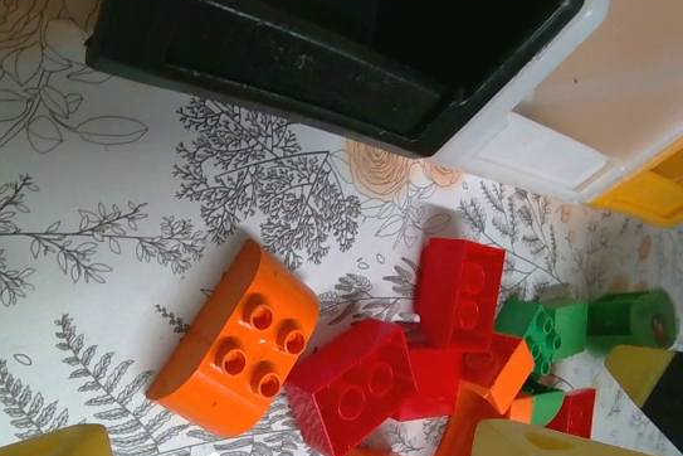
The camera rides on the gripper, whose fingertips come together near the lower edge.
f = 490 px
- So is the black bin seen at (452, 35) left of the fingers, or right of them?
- Right
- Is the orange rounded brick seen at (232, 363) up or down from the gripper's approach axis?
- Down
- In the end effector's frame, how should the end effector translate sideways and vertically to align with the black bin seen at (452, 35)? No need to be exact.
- Right: 2 inches / up: 3 inches
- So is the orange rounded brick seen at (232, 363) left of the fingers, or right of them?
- Left
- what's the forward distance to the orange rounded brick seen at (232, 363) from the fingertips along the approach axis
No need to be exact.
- ~2 inches
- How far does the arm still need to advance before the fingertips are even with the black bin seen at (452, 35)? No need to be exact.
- ~5 inches
